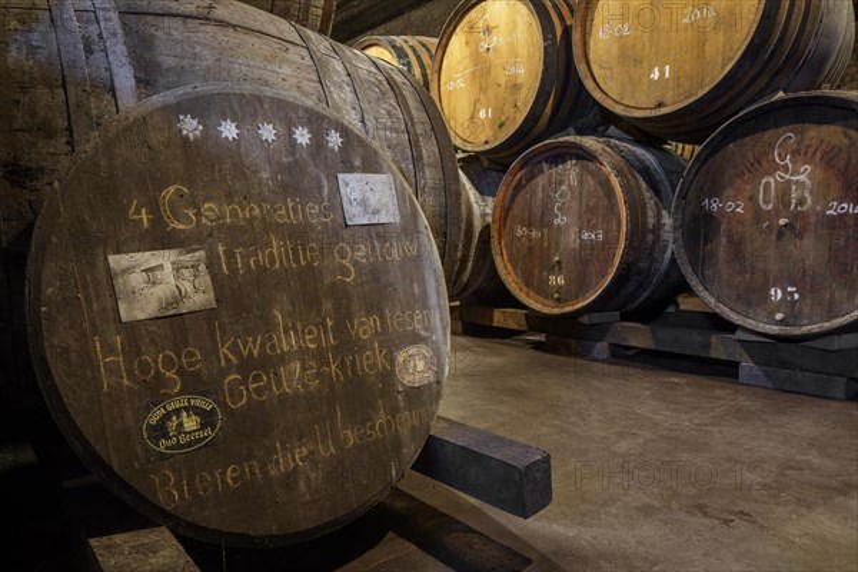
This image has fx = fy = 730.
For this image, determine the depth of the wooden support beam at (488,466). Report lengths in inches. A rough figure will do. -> 62
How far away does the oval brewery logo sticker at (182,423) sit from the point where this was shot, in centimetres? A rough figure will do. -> 137
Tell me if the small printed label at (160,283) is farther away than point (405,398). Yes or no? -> No
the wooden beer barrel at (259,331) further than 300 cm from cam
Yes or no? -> No
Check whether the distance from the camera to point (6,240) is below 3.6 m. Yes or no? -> Yes
